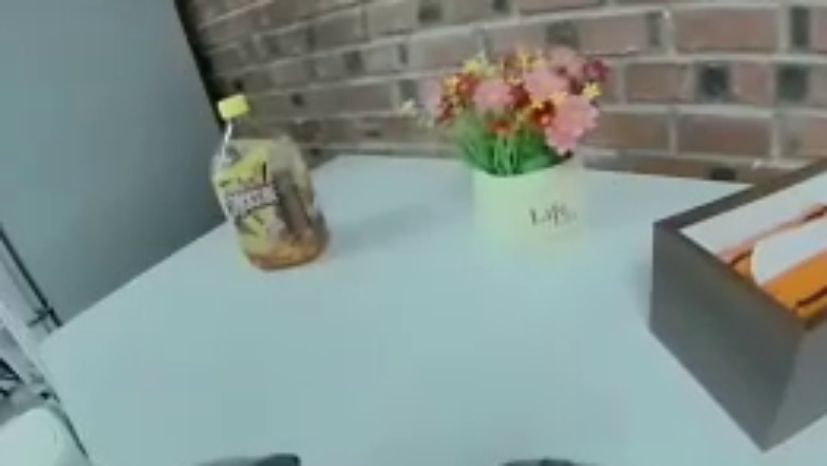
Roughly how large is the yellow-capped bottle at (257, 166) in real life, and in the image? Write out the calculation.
Physical size ≈ 19.7 cm
Edge pixels: (237, 97), (287, 264)
Size in the image = √((287 − 237)² + (264 − 97)²) = 174 px
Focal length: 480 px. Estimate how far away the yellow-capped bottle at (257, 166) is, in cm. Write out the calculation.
Depth = focal length × physical size / size in the image = 480 × 19.7 / 174 = 54.3 cm
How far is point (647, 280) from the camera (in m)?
0.40
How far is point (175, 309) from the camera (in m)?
0.54
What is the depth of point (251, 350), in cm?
43.6
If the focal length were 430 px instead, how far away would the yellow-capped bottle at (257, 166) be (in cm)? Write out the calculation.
Depth = focal length × physical size / size in the image = 430 × 19.7 / 174 = 48.7 cm
